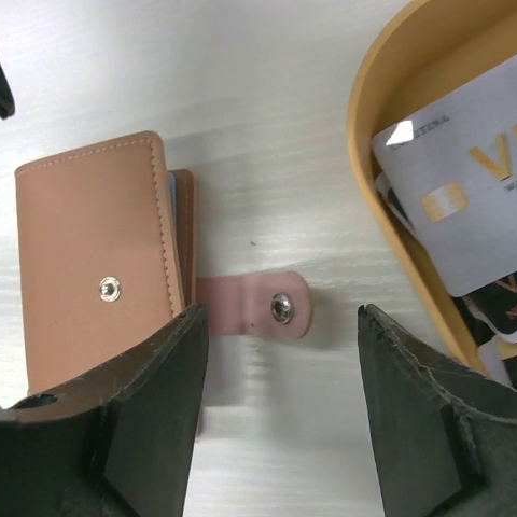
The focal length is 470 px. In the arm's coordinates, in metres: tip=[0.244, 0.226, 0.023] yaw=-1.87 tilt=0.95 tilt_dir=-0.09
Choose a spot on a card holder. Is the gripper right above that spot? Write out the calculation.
Card holder: pixel (99, 264)
Spot straight below the gripper: (294, 308)
Offset right in the picture ~ -0.068 m
Offset up in the picture ~ 0.016 m
Picture right, in the arm's axes = (cos(yaw), sin(yaw)) = (cos(-1.87), sin(-1.87)) = (-0.295, -0.956)
Picture up, in the arm's axes = (-sin(yaw), cos(yaw)) = (0.956, -0.295)
Move = offset right * picture right + offset up * picture up = -0.068 * (-0.295, -0.956) + 0.016 * (0.956, -0.295) = (0.035, 0.060) m
New position = tip + move = (0.244, 0.226) + (0.035, 0.060) = (0.279, 0.286) m
Length of the move = sqrt(0.035**2 + 0.060**2) = 0.069 m
Lined up (within 0.02 m)? 0.069 >= 0.02, so no
